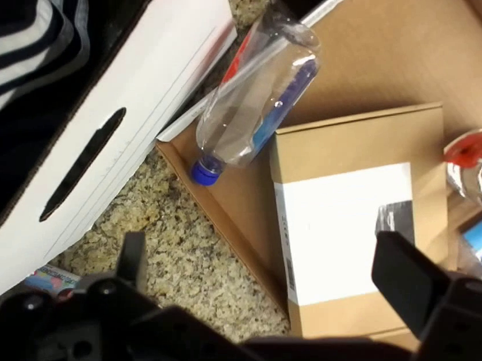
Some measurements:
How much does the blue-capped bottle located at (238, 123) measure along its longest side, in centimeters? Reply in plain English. Physically, the blue-capped bottle located at (238, 123) is about 18.3 cm in length.
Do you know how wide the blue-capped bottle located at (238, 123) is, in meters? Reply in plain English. The breadth of the blue-capped bottle located at (238, 123) is about 0.066 m.
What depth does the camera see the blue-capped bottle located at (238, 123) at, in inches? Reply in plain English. In this image, the depth of the blue-capped bottle located at (238, 123) is roughly 15.3 in.
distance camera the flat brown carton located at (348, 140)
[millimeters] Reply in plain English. Measured from the camera, the flat brown carton located at (348, 140) is 400 mm away.
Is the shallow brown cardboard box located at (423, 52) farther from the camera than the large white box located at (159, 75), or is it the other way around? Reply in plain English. Checking the shallow brown cardboard box located at (423, 52) against the large white box located at (159, 75), the farther from the camera turns out to be the shallow brown cardboard box.
